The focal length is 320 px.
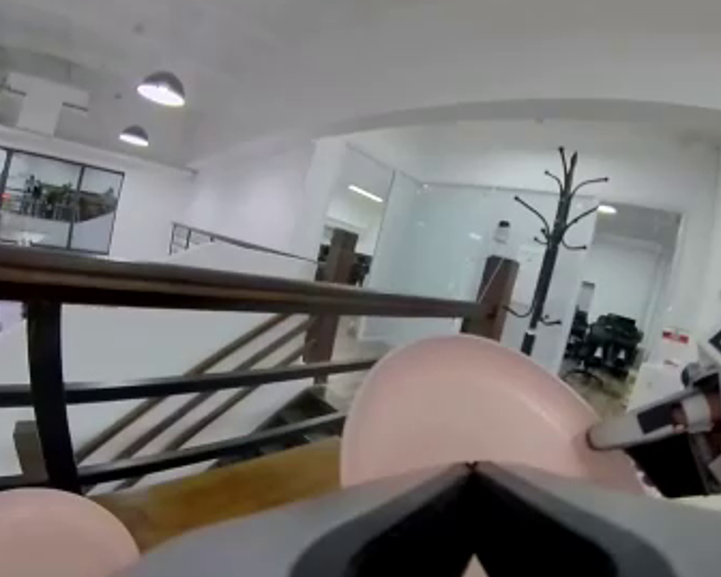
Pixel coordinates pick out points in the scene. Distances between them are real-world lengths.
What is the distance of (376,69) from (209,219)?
3.954 meters

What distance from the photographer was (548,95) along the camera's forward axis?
134.2 cm

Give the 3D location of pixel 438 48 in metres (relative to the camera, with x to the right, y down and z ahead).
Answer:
(0.429, -1.666, 1.914)

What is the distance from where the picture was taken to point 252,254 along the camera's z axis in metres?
2.270

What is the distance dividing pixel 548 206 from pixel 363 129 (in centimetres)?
206.5

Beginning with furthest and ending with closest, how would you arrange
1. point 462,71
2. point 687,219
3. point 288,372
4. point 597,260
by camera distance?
1. point 597,260
2. point 687,219
3. point 462,71
4. point 288,372

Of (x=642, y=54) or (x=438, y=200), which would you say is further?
(x=438, y=200)

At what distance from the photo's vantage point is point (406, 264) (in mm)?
4343

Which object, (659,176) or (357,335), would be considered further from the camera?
(357,335)

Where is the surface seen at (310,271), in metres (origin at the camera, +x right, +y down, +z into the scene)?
(-0.390, -0.133, 2.570)

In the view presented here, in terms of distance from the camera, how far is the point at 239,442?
76.1 cm

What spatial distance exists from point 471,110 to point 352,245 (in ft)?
4.328

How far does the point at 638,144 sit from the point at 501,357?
360.2 centimetres

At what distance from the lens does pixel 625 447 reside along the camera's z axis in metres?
0.187

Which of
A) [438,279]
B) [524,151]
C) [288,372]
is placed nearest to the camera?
[288,372]

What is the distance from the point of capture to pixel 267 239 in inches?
150.87

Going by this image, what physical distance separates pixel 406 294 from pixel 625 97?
1.397 meters

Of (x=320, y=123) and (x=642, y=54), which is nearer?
(x=642, y=54)

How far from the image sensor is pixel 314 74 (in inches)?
116.74

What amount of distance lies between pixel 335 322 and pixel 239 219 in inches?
103.49

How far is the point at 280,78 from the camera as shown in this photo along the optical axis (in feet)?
11.320

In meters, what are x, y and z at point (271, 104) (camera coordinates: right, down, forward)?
(-1.078, -2.037, 3.504)

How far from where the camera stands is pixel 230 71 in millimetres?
4132
